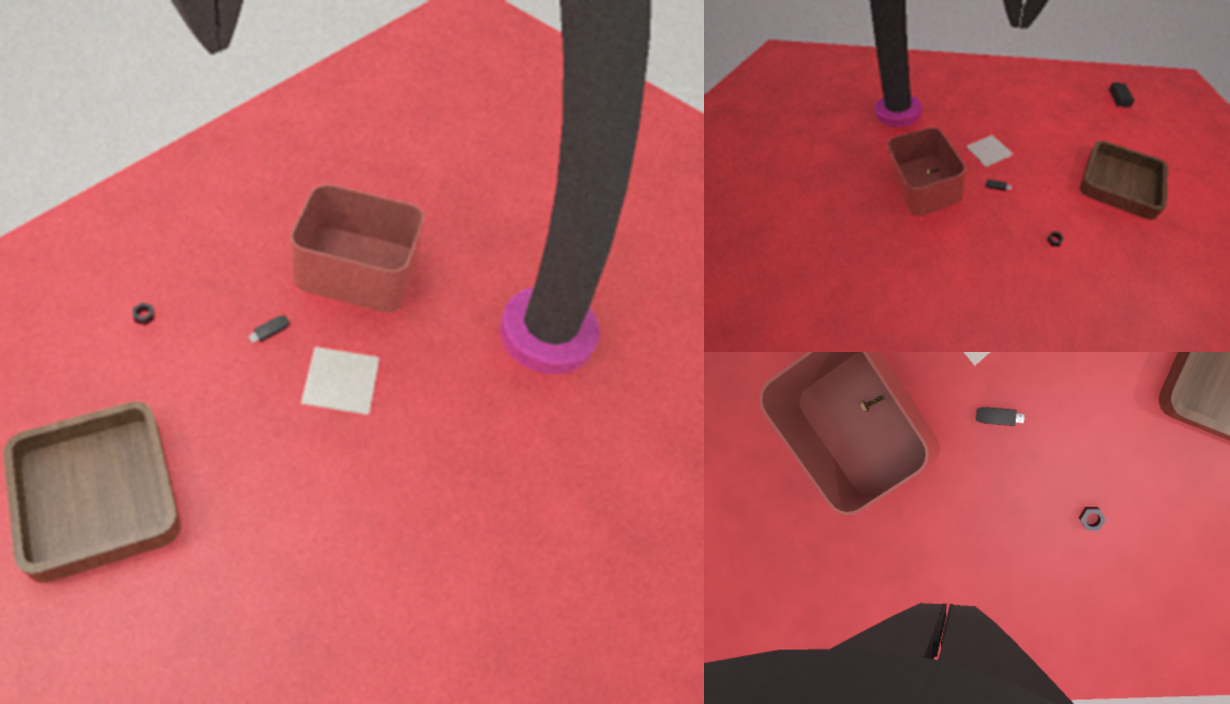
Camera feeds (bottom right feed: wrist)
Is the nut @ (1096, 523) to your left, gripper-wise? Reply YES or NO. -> NO
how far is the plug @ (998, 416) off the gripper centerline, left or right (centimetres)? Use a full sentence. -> The arm's lateral step to align the jaws with the plug @ (998, 416) is 1.5 cm to the right.
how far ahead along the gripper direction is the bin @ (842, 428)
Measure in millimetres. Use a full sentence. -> The bin @ (842, 428) lies ahead of the gripper tips, along the gripper axis, by 264 mm.
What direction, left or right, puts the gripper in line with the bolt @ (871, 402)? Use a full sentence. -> Measured against the claw, the bolt @ (871, 402) lies left.
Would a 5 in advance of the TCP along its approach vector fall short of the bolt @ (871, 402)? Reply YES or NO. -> YES
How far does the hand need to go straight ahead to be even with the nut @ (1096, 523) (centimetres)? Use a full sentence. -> Looking down the gripper's axis, the fingertips are behind the nut @ (1096, 523) by 25.7 cm.
